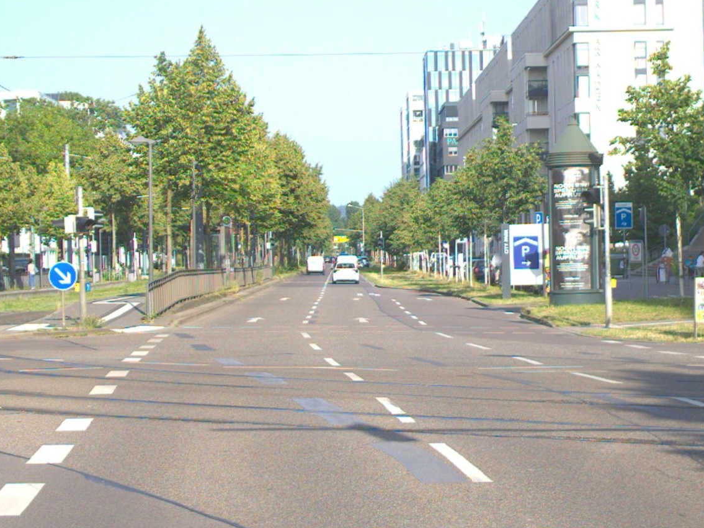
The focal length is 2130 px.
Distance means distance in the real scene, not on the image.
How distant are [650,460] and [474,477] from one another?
177 cm

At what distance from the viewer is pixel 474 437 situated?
16.9m

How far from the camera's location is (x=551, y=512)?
12.1 m

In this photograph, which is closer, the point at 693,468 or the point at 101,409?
the point at 693,468

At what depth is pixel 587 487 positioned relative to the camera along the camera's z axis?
13.4 metres

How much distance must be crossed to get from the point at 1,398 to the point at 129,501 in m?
10.1

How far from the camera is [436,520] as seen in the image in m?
11.8

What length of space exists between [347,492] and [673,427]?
5535 millimetres

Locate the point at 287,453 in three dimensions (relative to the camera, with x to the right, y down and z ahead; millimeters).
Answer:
(-475, 1381, 15603)

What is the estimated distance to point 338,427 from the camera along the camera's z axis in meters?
18.2

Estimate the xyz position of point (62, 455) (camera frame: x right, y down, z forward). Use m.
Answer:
(-2.14, 1.40, 15.69)

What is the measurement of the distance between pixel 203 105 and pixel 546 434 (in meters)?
49.1

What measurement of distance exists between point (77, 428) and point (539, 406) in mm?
4666

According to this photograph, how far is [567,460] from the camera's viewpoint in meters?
15.0

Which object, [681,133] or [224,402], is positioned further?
[681,133]

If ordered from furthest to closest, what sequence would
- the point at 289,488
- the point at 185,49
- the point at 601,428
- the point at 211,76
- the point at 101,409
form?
1. the point at 211,76
2. the point at 185,49
3. the point at 101,409
4. the point at 601,428
5. the point at 289,488

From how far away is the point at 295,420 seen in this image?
1894cm

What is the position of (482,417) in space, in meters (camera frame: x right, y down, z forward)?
(1.17, 1.37, 19.01)

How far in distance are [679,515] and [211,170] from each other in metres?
62.8

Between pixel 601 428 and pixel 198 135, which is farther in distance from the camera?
pixel 198 135

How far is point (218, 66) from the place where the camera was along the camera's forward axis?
75215 millimetres

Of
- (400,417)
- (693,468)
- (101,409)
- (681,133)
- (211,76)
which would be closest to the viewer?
(693,468)

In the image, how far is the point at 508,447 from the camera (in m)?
16.0
